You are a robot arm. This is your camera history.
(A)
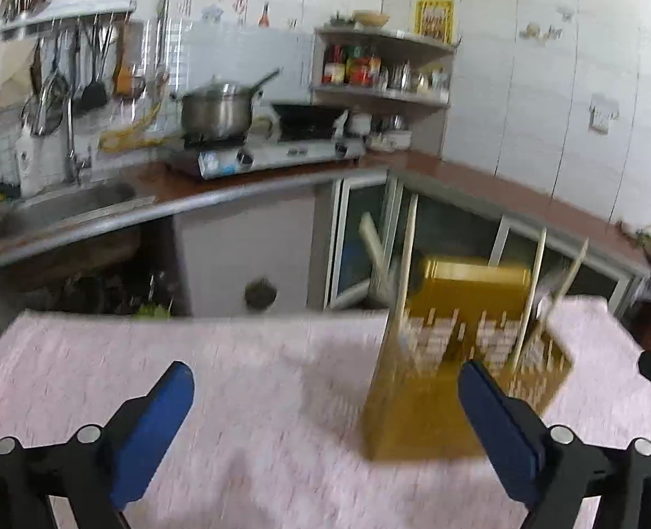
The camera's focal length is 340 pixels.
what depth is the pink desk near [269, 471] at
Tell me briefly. 246 millimeters from the camera.
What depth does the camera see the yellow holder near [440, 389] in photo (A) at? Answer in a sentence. I'd say 212 millimeters.
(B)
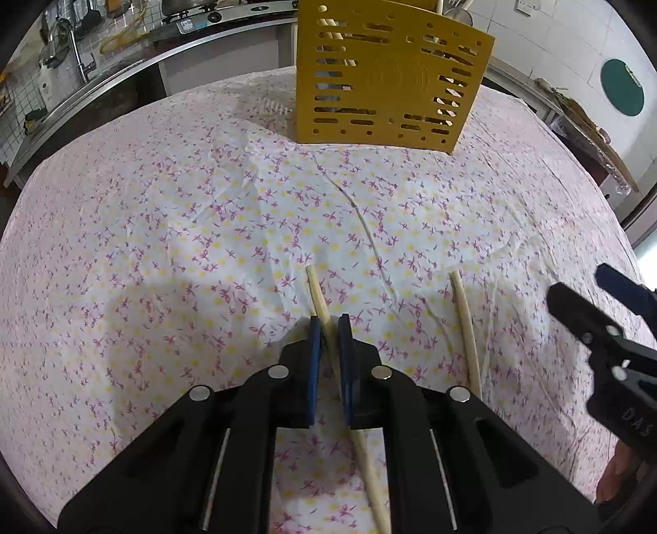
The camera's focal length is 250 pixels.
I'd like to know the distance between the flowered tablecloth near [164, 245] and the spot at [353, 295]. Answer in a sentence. The distance is about 122 millimeters.
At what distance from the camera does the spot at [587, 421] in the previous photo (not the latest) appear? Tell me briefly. About 288 millimeters from the camera.
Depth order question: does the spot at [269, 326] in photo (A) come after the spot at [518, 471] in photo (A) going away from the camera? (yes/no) yes
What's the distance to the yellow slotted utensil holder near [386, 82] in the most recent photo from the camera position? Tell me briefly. Approximately 152 millimeters.
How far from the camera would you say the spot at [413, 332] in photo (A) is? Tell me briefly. Roughly 281 millimeters from the viewpoint.
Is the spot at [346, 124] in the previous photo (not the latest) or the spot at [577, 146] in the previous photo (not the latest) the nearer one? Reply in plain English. The spot at [577, 146] in the previous photo (not the latest), I think.
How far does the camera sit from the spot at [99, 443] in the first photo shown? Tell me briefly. Roughly 60 millimeters.
